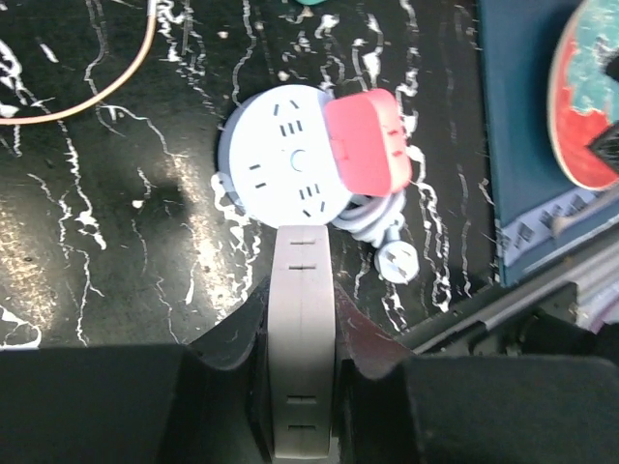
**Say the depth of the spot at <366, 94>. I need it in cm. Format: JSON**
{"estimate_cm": 22.1}

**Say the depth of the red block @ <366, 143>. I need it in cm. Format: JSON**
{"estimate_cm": 23.4}

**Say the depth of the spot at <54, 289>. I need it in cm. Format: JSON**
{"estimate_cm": 23.4}

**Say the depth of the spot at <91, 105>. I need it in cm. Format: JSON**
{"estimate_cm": 22.4}

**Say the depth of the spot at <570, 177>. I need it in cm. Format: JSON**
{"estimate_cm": 41.2}

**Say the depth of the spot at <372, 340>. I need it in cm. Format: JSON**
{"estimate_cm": 8.4}

